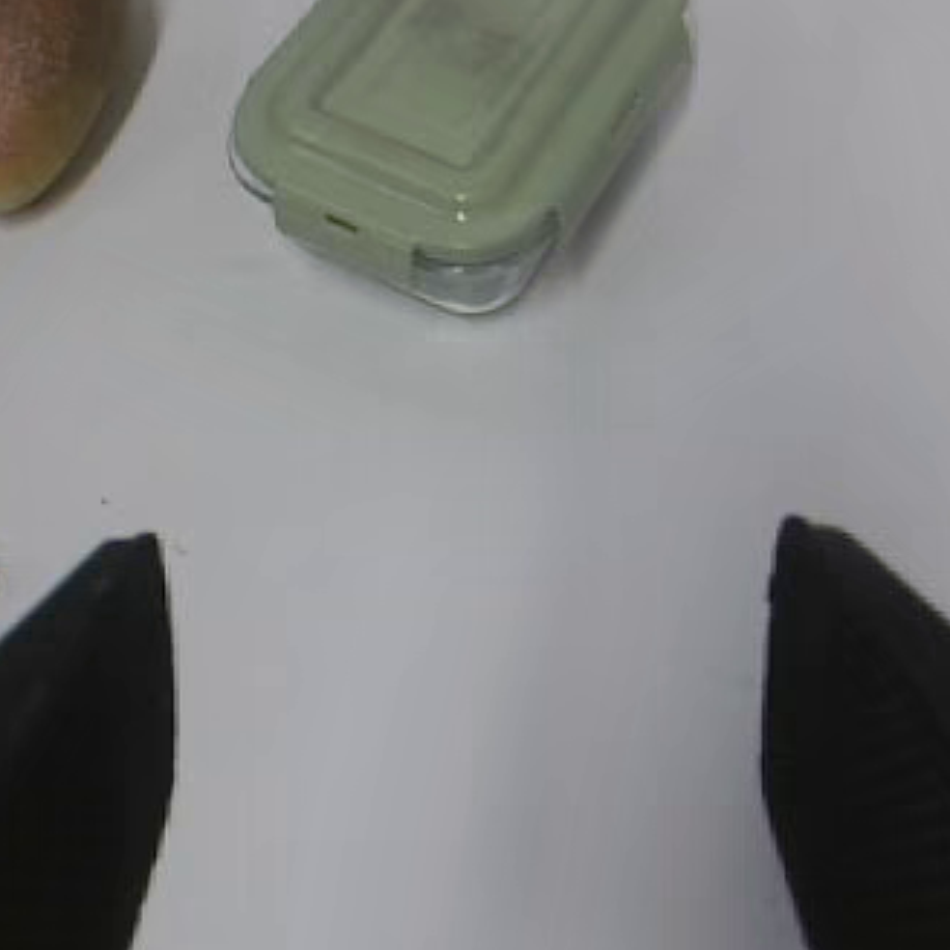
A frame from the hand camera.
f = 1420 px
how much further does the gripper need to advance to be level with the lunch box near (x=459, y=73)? 30.6 cm along the approach axis.
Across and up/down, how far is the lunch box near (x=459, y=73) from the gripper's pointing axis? Move the gripper 0.4 cm right and 2.8 cm down.
